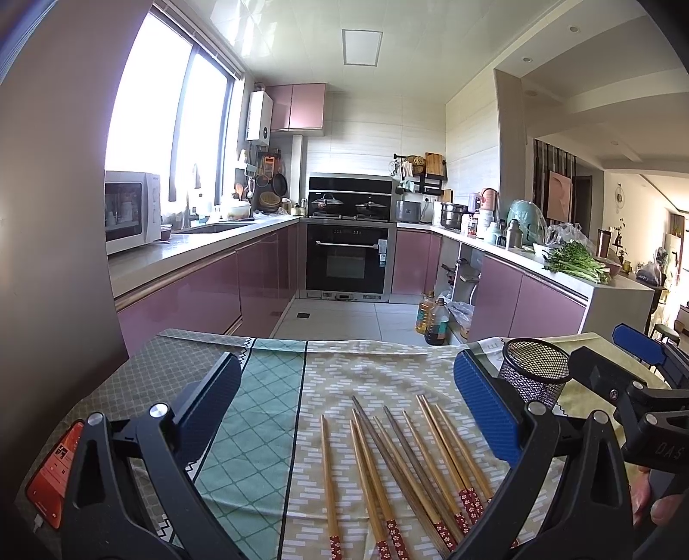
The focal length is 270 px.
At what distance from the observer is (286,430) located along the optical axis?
23.7 centimetres

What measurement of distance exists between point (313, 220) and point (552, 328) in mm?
2092

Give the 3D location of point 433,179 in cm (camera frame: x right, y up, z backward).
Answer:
(98.3, 112.2, -275.7)

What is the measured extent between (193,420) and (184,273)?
2.432 feet

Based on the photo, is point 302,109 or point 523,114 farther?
point 302,109

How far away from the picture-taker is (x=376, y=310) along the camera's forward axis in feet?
7.942

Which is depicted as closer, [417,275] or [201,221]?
[201,221]

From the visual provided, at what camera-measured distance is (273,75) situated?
6.619ft

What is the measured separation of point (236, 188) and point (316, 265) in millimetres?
1035

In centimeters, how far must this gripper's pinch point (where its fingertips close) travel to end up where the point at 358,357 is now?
25.8

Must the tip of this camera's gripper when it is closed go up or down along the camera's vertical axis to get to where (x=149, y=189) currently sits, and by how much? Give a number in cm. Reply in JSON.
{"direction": "up", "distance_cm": 32.9}

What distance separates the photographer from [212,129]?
1.799m

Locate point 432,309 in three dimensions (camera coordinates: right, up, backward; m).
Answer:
(0.628, -0.221, -1.857)

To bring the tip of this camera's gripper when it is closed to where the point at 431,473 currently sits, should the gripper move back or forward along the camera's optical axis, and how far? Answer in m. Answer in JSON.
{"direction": "forward", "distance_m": 0.056}

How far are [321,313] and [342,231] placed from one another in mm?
772

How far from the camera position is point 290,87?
2261 millimetres

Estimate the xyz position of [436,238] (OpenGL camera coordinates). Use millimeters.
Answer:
(817, 361, -2296)

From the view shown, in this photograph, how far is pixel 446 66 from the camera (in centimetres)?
164.7

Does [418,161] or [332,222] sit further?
[418,161]

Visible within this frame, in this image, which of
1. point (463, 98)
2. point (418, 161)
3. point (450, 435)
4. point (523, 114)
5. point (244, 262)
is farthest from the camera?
point (418, 161)

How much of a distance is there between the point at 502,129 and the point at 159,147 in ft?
7.745

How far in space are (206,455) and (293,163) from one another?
9.644 feet

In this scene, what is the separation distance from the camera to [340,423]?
255 mm

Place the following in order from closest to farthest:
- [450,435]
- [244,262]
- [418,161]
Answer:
[450,435] → [244,262] → [418,161]

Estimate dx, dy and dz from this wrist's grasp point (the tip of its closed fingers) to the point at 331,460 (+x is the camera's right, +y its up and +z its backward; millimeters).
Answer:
(-14, -134, -74)

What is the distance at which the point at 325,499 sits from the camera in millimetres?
161

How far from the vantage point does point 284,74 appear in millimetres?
2020
